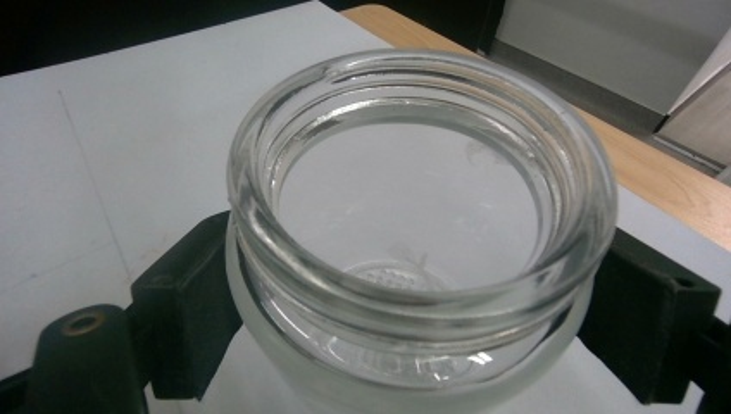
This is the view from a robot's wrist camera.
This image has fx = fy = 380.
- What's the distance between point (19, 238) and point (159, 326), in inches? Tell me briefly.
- Roughly 9.1 inches in a straight line.
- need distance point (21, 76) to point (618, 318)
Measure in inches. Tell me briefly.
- 18.5 inches or so.
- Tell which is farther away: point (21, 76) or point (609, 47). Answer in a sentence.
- The more distant is point (609, 47).
